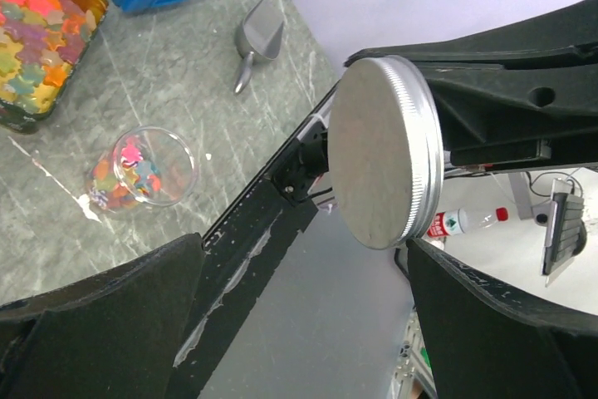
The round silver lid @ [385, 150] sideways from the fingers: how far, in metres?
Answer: Right: 0.03 metres.
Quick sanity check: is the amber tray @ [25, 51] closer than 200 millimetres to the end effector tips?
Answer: Nope.
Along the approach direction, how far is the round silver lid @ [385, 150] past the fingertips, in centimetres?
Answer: 2 centimetres.
